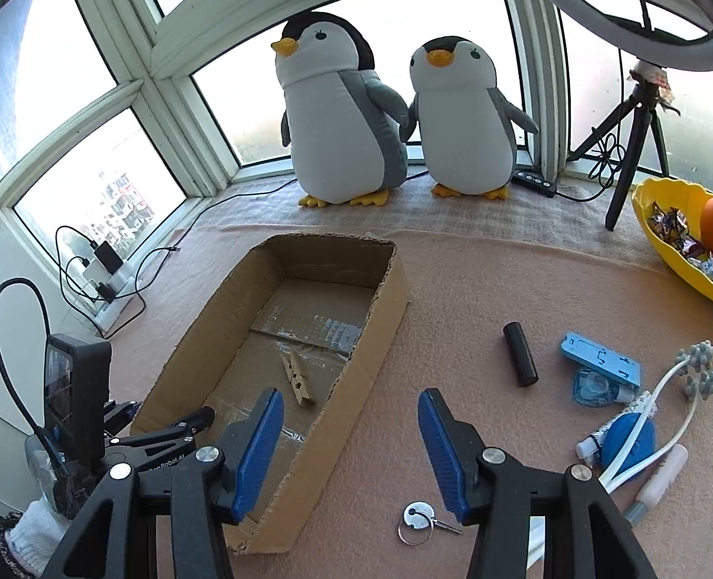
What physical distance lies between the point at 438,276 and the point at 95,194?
2.290 ft

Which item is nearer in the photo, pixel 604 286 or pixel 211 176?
pixel 604 286

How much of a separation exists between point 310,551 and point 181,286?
0.437 m

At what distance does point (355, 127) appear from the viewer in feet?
1.218

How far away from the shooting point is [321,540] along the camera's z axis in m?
0.168

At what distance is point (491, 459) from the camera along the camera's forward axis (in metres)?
0.068

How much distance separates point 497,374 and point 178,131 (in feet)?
2.524

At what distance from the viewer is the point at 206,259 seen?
1.584 feet

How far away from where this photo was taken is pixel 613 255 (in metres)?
0.256

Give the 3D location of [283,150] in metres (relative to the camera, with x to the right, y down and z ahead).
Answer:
(-0.156, -0.307, 0.620)

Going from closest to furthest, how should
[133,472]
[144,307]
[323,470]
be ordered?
[133,472]
[323,470]
[144,307]

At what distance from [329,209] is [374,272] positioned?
0.207 m

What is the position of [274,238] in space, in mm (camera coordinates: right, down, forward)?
(-89, -57, 328)

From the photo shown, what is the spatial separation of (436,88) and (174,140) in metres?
0.597

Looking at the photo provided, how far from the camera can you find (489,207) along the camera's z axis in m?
0.361

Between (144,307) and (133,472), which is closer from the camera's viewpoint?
(133,472)

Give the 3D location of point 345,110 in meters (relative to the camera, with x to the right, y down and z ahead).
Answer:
(-0.012, -0.233, 0.356)

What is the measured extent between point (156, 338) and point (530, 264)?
49.4cm

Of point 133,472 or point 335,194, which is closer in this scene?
point 133,472

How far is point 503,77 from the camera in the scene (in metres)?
0.328

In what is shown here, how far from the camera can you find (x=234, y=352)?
12.23 inches

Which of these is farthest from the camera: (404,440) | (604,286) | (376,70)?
(376,70)

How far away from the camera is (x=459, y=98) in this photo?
0.963 feet
